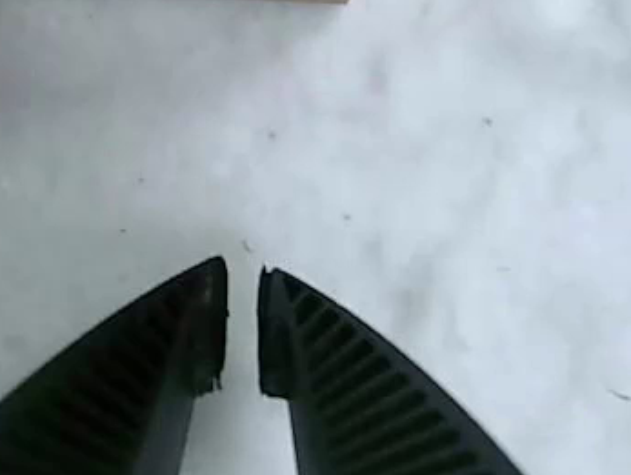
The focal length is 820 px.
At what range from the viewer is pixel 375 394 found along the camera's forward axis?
10.6 centimetres

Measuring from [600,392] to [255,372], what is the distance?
6.0 centimetres

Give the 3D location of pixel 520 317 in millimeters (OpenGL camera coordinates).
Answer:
(36, -14, -147)

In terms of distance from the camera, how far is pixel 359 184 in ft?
0.480

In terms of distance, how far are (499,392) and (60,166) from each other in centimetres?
8.7

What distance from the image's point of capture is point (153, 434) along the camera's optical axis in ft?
0.325

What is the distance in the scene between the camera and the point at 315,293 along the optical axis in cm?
12.6

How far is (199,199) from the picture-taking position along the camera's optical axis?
0.145m

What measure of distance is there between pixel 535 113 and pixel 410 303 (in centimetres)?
4.1

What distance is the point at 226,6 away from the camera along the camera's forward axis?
5.79 inches

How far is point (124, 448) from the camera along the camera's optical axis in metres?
0.094

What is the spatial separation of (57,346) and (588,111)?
104mm

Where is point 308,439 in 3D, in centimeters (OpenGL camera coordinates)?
(-0.1, -2.4, -10.0)

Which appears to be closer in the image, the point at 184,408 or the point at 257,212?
the point at 184,408

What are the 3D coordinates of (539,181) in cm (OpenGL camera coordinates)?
(4.0, 1.0, -14.8)

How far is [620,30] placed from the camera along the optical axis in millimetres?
150

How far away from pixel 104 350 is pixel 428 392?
0.043 metres

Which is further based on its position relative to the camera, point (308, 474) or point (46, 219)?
point (46, 219)

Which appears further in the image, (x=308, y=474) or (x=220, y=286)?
(x=220, y=286)

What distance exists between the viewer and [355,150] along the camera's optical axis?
0.147 metres

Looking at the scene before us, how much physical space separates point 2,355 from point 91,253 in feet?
0.077
